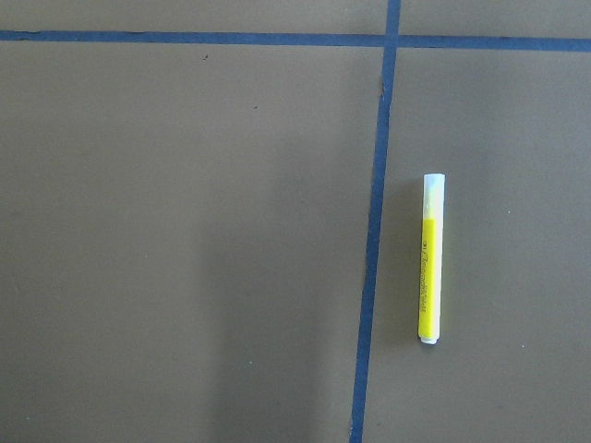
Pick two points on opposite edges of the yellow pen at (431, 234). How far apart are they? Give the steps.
Actual span ≈ 13.2 cm
Endpoints: (428, 343), (434, 173)
Apparent span = √((434 - 428)² + (343 - 173)²) = 170 px
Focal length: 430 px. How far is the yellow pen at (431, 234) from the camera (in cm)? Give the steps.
Depth = focal length × actual span / apparent span = 430 × 13.2 / 170 = 33.4 cm
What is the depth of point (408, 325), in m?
0.346
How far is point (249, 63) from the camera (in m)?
0.372
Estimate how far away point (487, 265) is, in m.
0.338
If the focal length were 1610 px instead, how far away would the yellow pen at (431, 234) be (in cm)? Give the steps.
Depth = focal length × actual span / apparent span = 1610 × 13.2 / 170 = 125.0 cm
